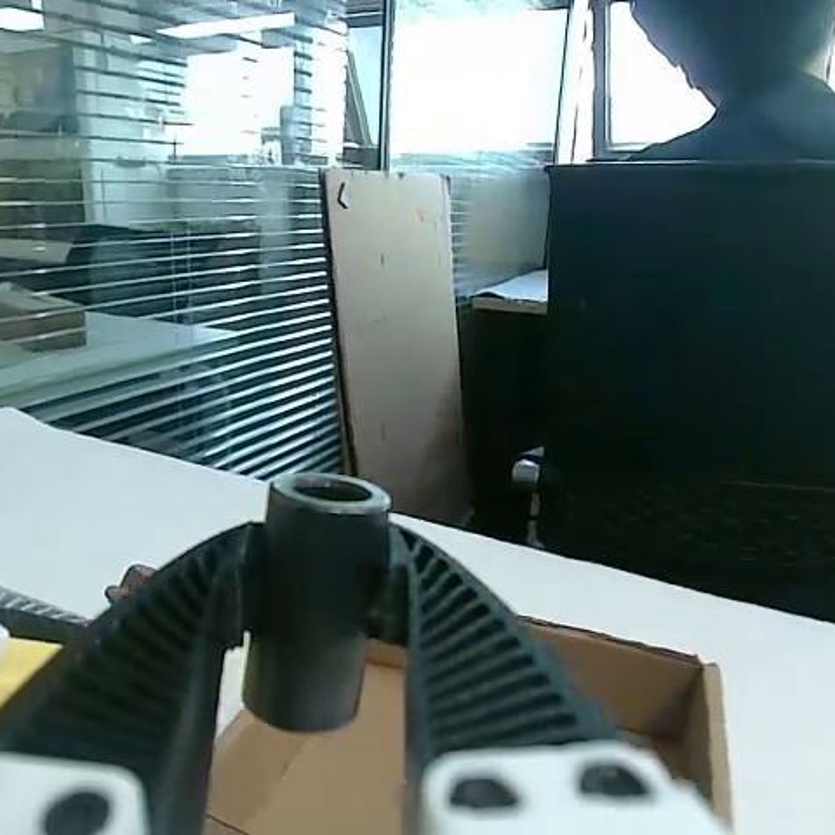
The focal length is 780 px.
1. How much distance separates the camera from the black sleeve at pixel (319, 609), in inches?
4.6 in from the camera.
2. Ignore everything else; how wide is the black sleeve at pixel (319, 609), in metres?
Roughly 0.016 m.
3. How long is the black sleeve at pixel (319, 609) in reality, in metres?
0.040 m.
